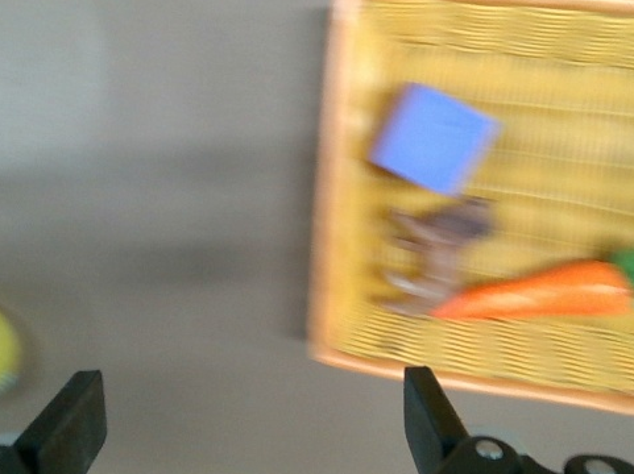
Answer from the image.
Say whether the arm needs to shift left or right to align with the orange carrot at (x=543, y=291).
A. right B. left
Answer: A. right
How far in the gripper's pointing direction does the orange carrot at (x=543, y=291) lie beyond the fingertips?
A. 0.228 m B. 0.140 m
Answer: A. 0.228 m
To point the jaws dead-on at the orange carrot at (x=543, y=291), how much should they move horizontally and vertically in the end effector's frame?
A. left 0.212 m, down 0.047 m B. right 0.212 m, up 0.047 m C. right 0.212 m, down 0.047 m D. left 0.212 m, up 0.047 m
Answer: C. right 0.212 m, down 0.047 m
